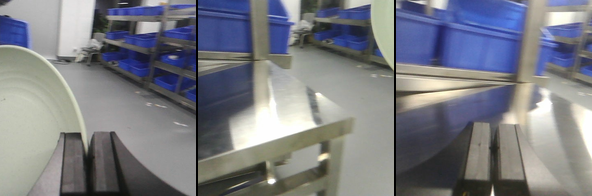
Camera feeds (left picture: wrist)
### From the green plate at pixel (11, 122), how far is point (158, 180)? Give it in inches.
My estimate is 6.3 in.

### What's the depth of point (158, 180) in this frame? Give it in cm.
Looks like 7.9 cm.

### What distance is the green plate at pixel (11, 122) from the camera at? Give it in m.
Estimated at 0.196 m.

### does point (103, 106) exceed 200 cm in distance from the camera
yes

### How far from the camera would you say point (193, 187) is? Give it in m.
Around 1.539 m.

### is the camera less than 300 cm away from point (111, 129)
yes

